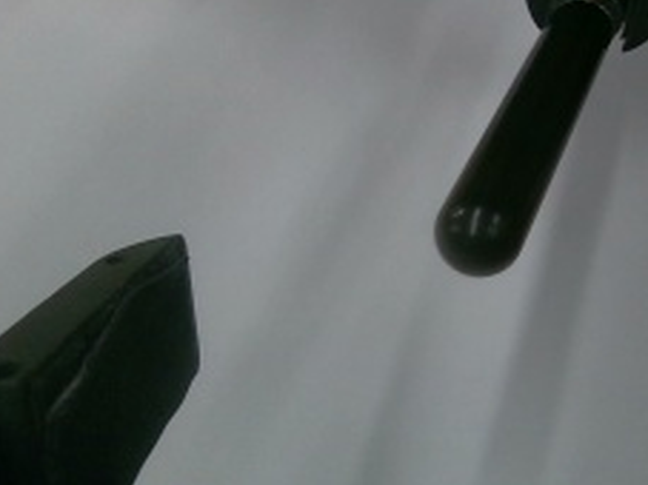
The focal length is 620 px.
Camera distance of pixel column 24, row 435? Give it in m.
Estimated at 0.064 metres.
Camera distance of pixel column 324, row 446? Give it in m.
Estimated at 0.184 metres.
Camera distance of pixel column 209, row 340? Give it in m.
Estimated at 0.203 metres.
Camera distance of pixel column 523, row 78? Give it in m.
Estimated at 0.129 metres.
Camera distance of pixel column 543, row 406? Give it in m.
Estimated at 0.181 metres.
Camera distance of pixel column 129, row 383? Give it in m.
Estimated at 0.081 metres.
